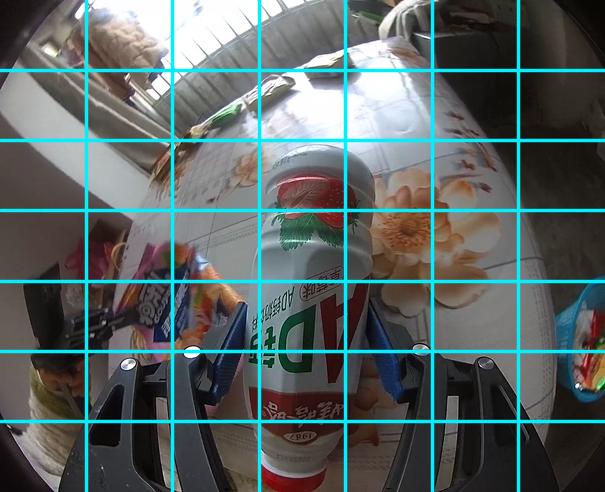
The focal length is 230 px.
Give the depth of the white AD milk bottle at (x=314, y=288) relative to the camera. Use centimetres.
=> 8.6
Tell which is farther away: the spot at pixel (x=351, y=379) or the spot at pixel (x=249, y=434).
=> spot at pixel (x=249, y=434)
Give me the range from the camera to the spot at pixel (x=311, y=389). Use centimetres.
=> 7.7
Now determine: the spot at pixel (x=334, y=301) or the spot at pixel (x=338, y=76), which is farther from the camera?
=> spot at pixel (x=338, y=76)
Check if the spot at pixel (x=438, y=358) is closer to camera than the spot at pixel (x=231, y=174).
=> Yes
